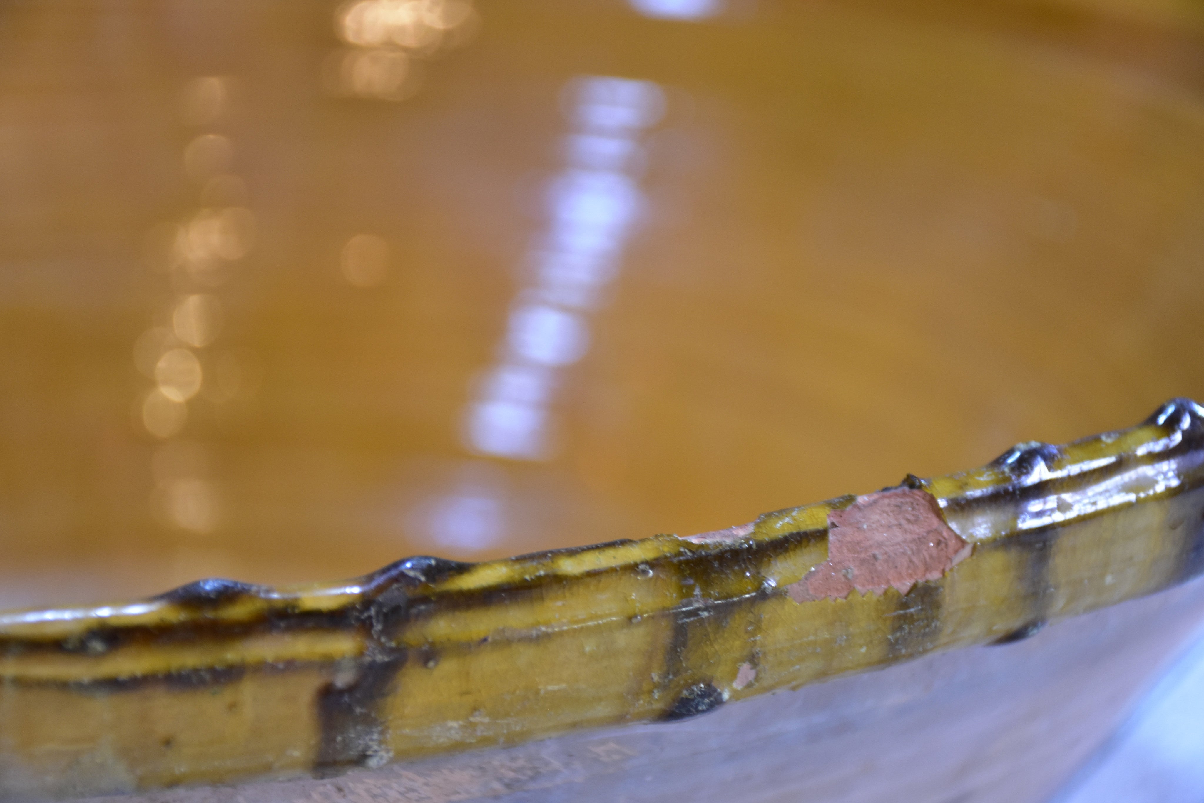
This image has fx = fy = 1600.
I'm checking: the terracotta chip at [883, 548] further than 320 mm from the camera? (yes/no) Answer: no
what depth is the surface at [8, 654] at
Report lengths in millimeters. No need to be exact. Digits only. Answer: 162
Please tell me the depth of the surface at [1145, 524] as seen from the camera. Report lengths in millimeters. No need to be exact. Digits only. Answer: 188
